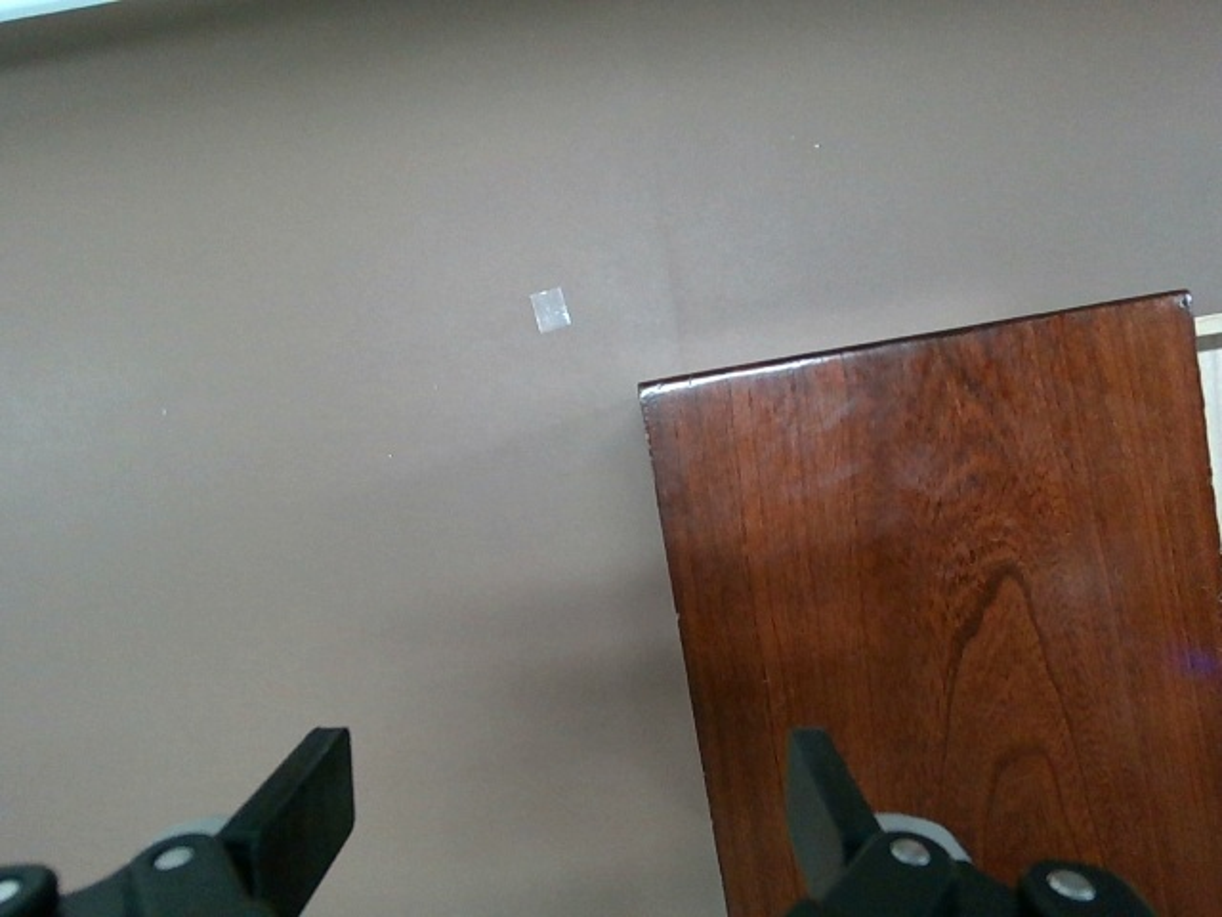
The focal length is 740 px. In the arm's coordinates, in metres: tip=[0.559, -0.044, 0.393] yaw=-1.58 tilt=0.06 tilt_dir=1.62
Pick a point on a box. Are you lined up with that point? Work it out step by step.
Box: pixel (936, 612)
Going straight down, the gripper lands at: (636, 500)
Error right in the picture ≈ 0.149 m
Error up in the picture ≈ -0.026 m
Picture right, in the arm's axes = (cos(yaw), sin(yaw)) = (cos(-1.58), sin(-1.58)) = (-0.009, -1.000)
Picture up, in the arm's axes = (-sin(yaw), cos(yaw)) = (1.000, -0.009)
Move = error right × picture right + error up × picture up = 0.149 × (-0.009, -1.000) + (-0.026) × (1.000, -0.009) = (-0.027, -0.149) m
Target = tip + move = (0.559, -0.044) + (-0.027, -0.149) = (0.532, -0.193) m
Length of the move = √((-0.027)² + (-0.149)²) = 0.151 m
Lined up (within 0.02 m)? 0.151 ≥ 0.02, so no
